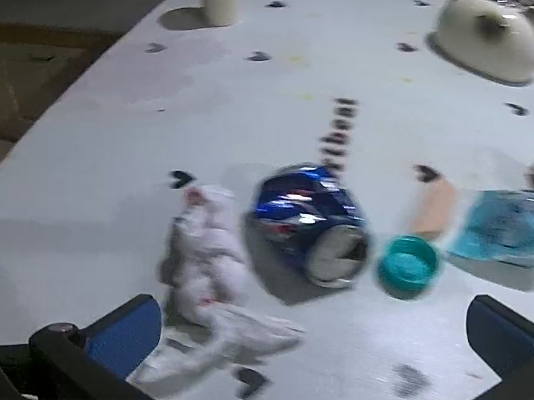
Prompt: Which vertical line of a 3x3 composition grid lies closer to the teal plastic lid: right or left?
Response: Right

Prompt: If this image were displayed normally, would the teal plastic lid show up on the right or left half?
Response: Right

